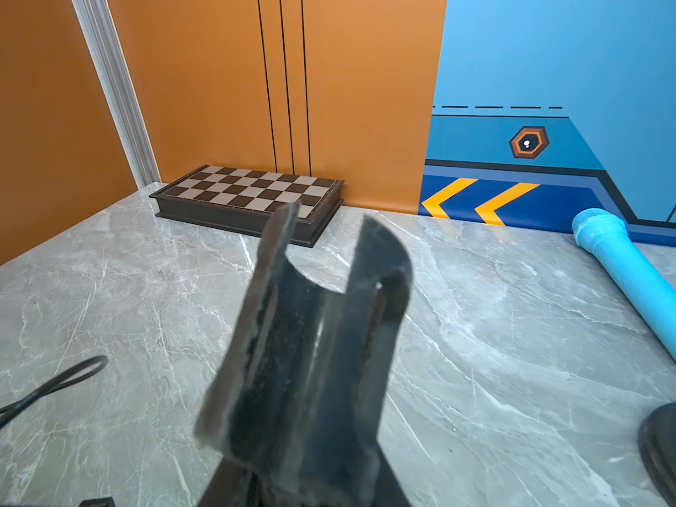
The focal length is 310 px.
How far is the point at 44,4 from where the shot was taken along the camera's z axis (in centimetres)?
44.5

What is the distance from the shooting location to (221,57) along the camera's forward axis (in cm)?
51.0

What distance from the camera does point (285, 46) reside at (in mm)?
477

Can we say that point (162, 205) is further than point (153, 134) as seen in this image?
No

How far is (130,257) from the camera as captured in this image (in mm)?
431

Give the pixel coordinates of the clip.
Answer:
(302, 344)

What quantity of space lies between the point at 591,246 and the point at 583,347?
0.523ft

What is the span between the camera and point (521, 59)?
1.379 ft

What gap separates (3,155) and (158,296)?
0.369m

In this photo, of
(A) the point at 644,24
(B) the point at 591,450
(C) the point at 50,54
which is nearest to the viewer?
(B) the point at 591,450

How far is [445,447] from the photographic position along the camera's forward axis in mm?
247

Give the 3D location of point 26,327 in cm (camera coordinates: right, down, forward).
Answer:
(-36.4, 8.1, 32.3)

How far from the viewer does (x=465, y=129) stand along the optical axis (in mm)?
480

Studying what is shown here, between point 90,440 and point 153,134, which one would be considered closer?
point 90,440

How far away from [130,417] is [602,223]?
0.556 m

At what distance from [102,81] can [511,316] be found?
781 mm

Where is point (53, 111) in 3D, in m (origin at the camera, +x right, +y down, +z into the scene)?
(-0.505, -0.234, 0.483)

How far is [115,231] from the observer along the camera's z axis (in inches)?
19.21
